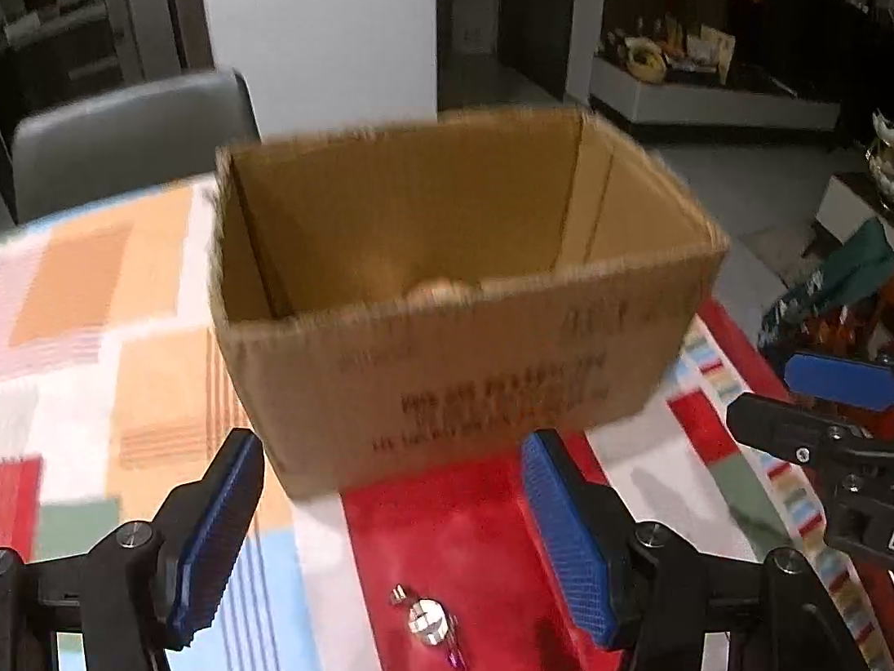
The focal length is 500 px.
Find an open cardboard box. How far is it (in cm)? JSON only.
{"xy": [464, 325], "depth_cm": 18.7}
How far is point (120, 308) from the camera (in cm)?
40.4
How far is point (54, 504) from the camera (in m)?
0.27
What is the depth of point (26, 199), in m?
0.56
